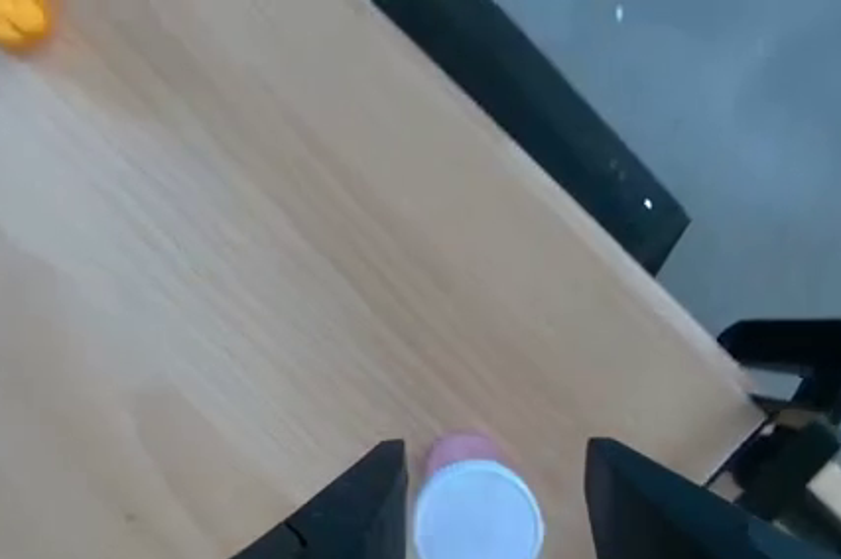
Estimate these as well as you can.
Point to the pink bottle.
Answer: (x=475, y=522)
